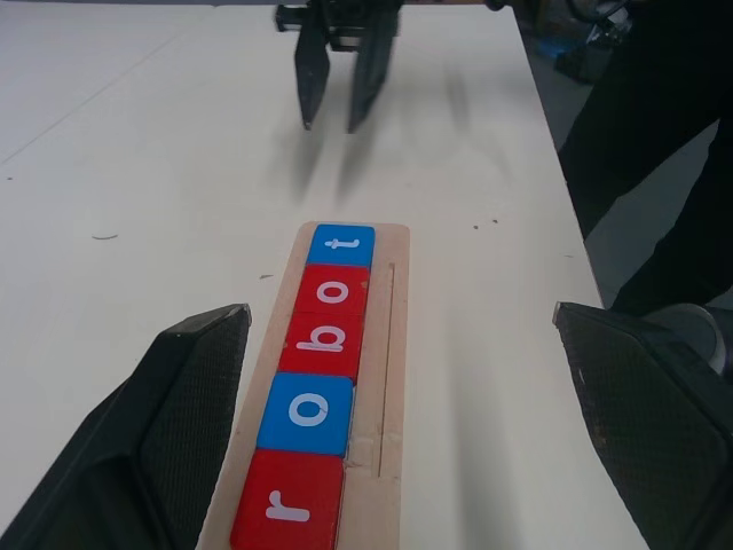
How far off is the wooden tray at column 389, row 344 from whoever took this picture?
The depth is 20.6 centimeters.
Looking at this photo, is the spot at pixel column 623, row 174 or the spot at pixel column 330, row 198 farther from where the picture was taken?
The spot at pixel column 623, row 174 sits farther back.
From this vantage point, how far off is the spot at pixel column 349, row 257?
About 23.7 centimeters from the camera.
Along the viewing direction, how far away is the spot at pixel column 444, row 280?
It's roughly 23.8 centimeters from the lens.
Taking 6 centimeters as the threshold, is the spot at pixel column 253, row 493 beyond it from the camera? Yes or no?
yes
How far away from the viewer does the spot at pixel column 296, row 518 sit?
About 14.2 centimeters.
